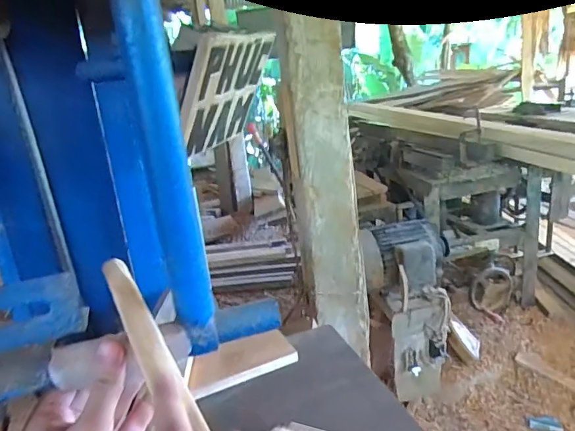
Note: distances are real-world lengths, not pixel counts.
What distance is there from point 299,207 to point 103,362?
905 millimetres

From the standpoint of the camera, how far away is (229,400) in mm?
643

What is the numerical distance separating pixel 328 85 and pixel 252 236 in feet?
6.07

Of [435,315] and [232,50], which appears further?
[435,315]

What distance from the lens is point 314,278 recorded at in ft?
4.06

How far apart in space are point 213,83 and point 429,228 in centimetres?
113.8

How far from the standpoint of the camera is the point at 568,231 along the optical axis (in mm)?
2383

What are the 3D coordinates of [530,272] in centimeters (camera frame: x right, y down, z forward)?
(99.7, 23.6, 187.9)

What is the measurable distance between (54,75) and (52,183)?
17.5 centimetres

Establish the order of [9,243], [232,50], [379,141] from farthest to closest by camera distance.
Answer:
[379,141] → [9,243] → [232,50]

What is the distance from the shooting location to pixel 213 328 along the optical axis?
36.0 centimetres

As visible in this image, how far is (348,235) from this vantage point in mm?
1205

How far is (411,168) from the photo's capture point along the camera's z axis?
5.673 ft

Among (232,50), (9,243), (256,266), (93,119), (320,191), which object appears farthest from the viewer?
(256,266)

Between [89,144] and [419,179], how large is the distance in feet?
3.97

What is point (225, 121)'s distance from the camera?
0.58 meters

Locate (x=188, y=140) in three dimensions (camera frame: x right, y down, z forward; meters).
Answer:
(-0.109, -0.083, 0.506)

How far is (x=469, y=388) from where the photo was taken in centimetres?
158.4

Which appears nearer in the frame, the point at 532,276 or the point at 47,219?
the point at 47,219

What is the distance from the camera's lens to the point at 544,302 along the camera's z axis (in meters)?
1.83

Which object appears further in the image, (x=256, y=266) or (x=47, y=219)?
(x=256, y=266)

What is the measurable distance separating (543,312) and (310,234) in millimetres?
1184

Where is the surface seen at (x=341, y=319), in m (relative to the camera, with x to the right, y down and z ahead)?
(0.148, 0.287, 1.261)
